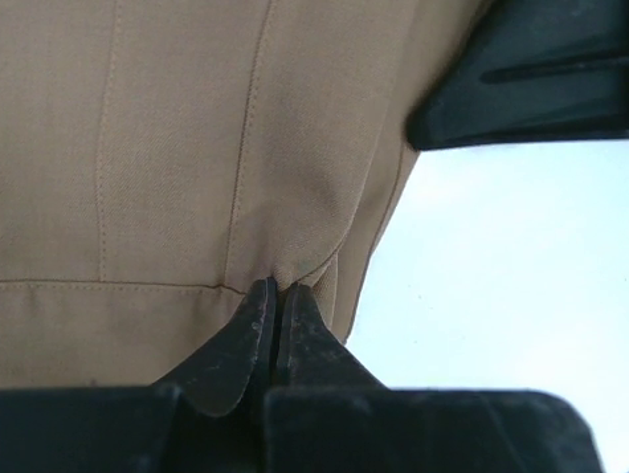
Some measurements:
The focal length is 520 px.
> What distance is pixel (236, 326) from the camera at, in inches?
The depth is 4.2 inches.
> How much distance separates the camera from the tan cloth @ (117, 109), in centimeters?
It's roughly 15.6 centimeters from the lens.
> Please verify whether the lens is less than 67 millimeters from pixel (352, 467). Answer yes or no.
Yes
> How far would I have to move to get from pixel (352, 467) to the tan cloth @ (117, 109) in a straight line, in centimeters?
Around 14.9 centimeters.
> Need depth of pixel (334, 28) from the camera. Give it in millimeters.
Roughly 159 millimeters from the viewpoint.
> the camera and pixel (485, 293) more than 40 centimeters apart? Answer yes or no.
No
